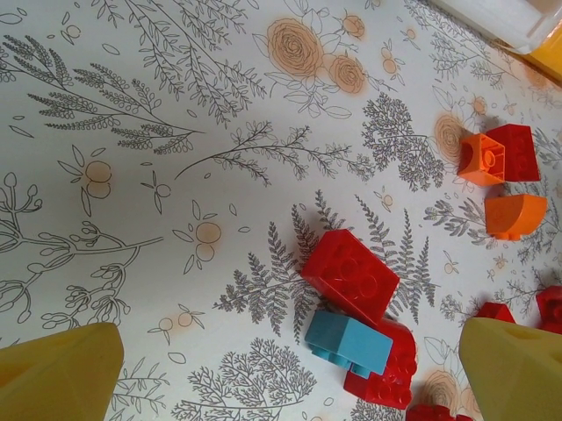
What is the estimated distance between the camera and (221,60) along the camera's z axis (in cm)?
19.1

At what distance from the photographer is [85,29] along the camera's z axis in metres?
0.16

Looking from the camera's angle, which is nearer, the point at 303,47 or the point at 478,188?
the point at 303,47

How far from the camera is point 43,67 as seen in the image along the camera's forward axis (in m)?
0.15

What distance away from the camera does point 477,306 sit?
0.856 feet

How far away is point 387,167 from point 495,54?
0.637 feet

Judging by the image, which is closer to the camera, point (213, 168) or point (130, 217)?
point (130, 217)

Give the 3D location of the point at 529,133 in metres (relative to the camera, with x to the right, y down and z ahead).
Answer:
(0.205, -0.065, 0.283)

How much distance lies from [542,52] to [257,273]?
0.32 metres

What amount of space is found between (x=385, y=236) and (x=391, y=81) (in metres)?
0.12

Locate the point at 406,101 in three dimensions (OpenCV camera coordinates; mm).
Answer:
(91, -82, 255)

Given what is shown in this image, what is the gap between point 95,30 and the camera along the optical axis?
16.3cm

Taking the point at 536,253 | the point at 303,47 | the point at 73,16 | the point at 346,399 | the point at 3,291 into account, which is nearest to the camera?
the point at 3,291

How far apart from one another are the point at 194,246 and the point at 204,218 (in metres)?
0.01

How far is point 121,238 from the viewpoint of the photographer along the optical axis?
0.16m

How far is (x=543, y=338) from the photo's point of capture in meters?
0.08

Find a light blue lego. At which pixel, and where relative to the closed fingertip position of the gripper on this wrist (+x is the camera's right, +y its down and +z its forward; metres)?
(349, 342), offset (0.031, 0.030, 0.074)

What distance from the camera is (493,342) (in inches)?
3.13
